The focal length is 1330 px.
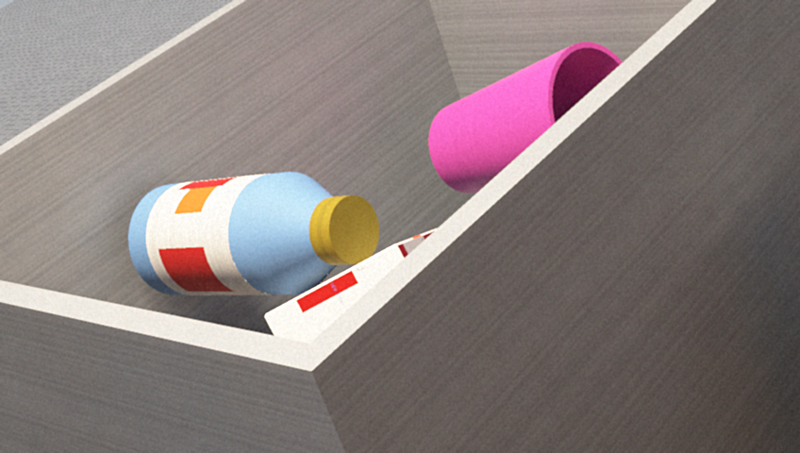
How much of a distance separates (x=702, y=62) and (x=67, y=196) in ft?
1.010

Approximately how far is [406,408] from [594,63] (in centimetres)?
37.1

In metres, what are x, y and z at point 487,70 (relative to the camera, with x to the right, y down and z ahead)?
(0.053, -0.095, 0.812)

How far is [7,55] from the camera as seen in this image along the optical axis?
498.7cm

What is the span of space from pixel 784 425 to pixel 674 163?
150mm

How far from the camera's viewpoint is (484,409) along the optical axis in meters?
0.413

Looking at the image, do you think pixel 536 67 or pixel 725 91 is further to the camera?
pixel 536 67

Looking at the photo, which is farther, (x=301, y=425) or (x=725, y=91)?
(x=725, y=91)

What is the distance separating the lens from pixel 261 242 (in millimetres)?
583

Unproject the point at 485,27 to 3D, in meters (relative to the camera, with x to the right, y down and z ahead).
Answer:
(0.051, -0.118, 0.794)

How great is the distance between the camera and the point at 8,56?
195.50 inches

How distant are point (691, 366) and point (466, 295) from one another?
0.462ft

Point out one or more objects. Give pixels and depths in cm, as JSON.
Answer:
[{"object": "bottle", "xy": [248, 235], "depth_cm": 58.4}]

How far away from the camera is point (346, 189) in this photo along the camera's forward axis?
2.531ft

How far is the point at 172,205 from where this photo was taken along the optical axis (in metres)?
0.630

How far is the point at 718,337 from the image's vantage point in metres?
0.518

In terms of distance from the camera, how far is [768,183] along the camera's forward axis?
0.538m
